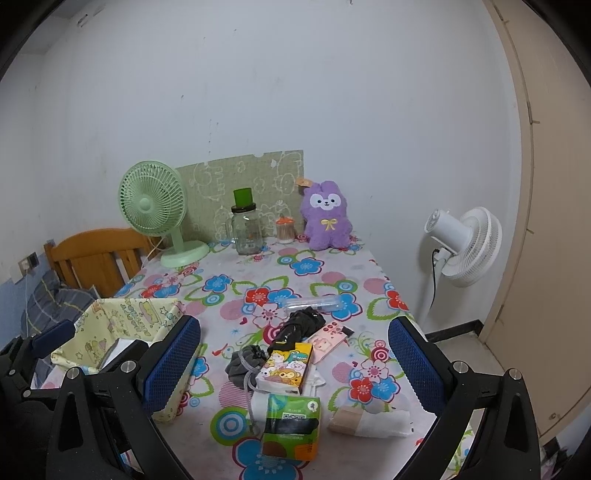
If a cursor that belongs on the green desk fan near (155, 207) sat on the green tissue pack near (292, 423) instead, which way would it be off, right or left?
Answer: right
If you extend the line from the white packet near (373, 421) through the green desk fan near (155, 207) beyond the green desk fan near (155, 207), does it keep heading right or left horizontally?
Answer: left
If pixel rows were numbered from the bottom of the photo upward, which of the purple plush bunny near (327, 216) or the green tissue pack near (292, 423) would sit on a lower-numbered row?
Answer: the green tissue pack
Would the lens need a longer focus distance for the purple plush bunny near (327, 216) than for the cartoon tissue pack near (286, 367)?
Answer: yes
